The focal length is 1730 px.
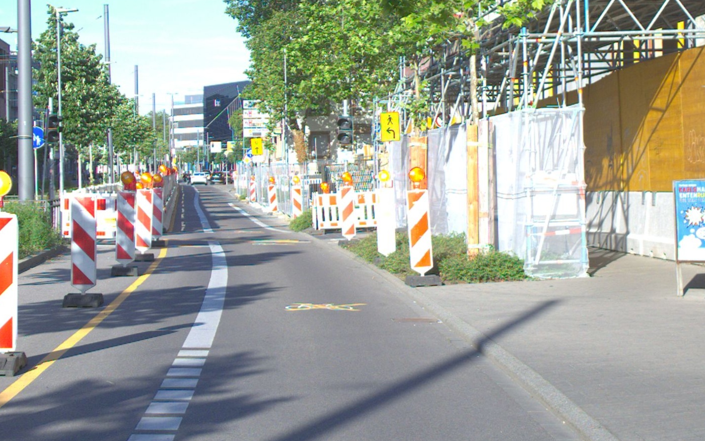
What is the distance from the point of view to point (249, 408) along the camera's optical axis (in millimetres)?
11162

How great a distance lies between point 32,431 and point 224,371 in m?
3.26

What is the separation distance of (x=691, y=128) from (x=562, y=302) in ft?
24.2

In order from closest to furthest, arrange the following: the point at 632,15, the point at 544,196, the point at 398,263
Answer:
the point at 544,196, the point at 632,15, the point at 398,263

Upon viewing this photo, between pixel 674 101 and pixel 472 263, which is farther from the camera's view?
pixel 674 101

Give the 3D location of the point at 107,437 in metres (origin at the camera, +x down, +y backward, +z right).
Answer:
(1.24, -9.87, -1.40)

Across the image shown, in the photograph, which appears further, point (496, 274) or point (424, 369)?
point (496, 274)

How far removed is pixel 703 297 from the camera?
18.4m

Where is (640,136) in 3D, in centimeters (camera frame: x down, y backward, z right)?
(-138, -2869, 476)

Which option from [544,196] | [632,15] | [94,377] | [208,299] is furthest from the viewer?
[632,15]

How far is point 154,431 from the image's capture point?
33.1 ft

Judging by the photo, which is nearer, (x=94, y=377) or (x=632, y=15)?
(x=94, y=377)

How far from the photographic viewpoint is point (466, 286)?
21.9 meters

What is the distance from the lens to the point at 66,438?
9.77m

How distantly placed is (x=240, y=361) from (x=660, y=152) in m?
14.8

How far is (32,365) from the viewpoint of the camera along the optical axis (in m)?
13.2

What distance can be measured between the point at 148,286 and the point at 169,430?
12.6m

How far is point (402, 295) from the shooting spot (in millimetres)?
21495

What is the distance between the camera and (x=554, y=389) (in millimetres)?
11862

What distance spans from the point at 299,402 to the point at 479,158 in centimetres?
1760

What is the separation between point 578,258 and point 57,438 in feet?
46.4

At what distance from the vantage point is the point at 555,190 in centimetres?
2317

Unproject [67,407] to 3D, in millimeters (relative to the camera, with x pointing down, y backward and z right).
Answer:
(1194, -11058, -1831)
